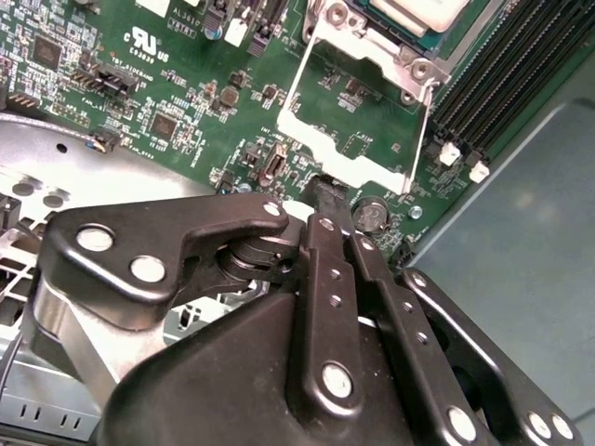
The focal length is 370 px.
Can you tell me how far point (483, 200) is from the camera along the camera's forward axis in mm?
200

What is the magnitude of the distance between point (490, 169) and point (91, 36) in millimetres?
210

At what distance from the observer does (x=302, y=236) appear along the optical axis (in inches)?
4.54

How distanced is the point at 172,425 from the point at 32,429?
0.202 meters

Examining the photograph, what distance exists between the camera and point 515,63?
0.564 feet

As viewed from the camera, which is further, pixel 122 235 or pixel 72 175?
pixel 72 175

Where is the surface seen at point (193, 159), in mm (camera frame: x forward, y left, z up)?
(198, 55, 33)

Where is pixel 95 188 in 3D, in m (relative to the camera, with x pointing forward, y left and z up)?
(0.221, 0.122, 0.020)

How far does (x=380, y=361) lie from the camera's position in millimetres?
83

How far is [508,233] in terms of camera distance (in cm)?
17.6

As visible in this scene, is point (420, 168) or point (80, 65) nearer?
point (80, 65)

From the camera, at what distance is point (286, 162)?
0.200m

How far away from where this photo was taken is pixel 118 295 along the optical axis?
0.063 m

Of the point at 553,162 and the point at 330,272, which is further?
the point at 553,162

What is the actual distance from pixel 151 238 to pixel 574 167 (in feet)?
0.573

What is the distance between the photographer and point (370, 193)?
212 millimetres

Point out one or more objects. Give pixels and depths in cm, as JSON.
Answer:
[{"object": "cover", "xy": [358, 166], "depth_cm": 14.3}]

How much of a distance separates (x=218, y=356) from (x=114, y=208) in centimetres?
4.0
